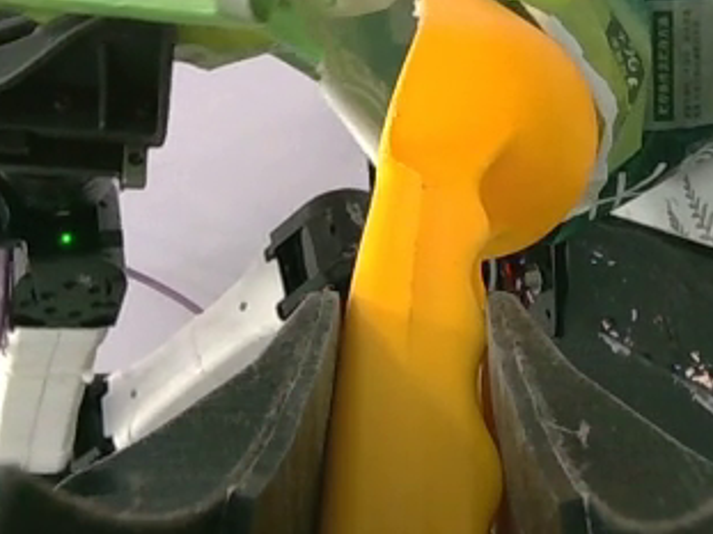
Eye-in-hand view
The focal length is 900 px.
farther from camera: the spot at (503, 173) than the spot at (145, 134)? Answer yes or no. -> no
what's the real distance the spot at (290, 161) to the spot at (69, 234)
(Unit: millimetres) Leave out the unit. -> 448
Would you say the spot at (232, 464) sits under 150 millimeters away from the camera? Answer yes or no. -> yes
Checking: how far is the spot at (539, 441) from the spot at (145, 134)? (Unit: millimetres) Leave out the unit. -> 293
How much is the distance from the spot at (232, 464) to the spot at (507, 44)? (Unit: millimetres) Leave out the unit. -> 135
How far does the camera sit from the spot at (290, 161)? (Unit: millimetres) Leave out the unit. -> 905
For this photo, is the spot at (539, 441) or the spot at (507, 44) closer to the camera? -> spot at (539, 441)
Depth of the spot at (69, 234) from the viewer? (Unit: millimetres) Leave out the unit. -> 474
